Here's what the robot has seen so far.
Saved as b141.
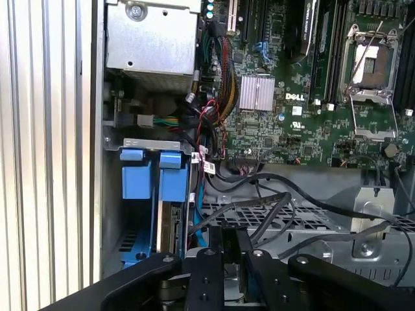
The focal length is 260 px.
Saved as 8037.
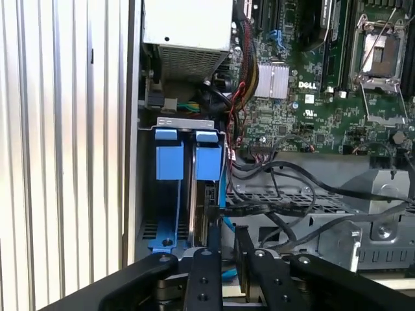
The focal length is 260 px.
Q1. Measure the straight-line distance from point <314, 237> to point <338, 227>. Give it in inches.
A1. roughly 1.4 inches

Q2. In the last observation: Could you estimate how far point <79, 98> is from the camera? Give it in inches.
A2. roughly 12.7 inches

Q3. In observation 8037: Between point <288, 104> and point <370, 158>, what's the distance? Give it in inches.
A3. roughly 6.4 inches

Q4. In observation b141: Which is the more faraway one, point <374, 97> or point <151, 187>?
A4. point <374, 97>

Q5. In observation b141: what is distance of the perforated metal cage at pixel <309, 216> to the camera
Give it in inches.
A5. roughly 12.9 inches

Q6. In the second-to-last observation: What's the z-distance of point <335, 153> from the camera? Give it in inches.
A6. roughly 14.4 inches

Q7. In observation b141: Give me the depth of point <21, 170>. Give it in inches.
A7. roughly 13.2 inches

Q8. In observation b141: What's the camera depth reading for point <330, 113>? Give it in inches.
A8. roughly 13.9 inches

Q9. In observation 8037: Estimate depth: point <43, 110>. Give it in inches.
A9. roughly 12.5 inches

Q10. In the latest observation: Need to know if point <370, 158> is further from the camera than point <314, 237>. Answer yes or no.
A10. yes

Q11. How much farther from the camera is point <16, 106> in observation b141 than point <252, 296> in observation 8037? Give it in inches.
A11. 9.0 inches

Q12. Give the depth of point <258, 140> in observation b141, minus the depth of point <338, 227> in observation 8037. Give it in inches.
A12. 3.5 inches

